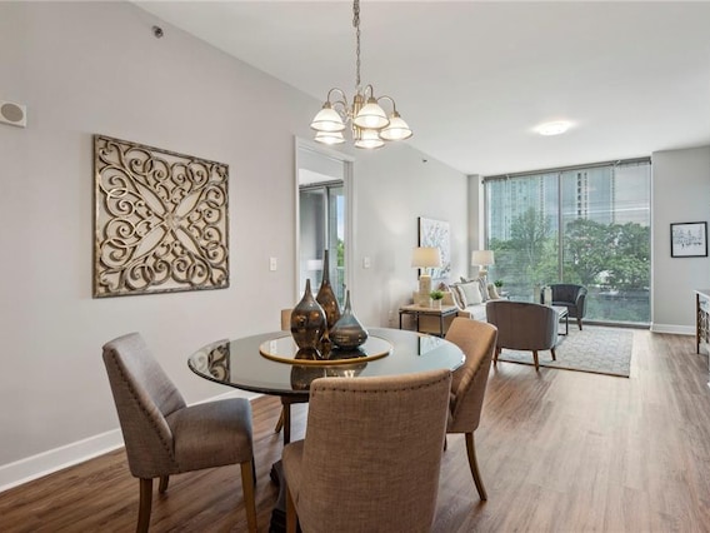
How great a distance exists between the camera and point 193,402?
3.01 metres

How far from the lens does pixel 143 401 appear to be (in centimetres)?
152

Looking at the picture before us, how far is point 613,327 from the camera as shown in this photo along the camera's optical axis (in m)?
6.75

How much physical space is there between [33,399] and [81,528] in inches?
31.2

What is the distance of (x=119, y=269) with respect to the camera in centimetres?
252

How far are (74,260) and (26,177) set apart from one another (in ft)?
1.59

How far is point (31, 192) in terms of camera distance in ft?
7.16

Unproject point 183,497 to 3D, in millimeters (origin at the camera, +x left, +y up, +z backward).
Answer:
(830, -1115, -2018)

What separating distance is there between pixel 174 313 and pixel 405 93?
2775 millimetres

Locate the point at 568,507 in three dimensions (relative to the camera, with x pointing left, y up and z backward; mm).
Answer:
(-980, -1106, -1903)

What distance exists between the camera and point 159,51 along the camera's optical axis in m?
2.75

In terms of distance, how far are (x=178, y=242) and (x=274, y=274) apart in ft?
3.04

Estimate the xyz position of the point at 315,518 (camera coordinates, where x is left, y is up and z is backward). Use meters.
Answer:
(0.11, -0.71, -1.18)

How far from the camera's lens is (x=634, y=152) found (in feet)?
20.4

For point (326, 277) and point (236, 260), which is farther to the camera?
point (236, 260)

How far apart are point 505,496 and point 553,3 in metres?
2.82

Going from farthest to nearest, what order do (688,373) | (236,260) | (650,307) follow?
(650,307), (688,373), (236,260)

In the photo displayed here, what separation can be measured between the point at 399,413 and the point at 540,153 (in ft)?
20.1

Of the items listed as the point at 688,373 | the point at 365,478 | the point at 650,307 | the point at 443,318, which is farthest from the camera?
the point at 650,307

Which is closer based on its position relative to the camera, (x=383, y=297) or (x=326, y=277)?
(x=326, y=277)

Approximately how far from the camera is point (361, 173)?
4.69m

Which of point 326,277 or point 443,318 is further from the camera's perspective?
point 443,318

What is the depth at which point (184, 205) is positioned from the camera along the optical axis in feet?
9.42
